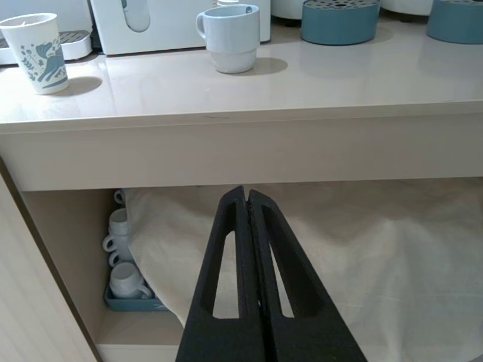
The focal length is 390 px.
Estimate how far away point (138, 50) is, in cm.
63.3
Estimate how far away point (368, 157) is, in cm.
47.4
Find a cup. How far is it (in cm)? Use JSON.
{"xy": [227, 22], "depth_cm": 48.9}
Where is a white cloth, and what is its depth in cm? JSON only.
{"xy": [395, 236], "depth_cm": 68.1}
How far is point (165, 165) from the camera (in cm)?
49.4
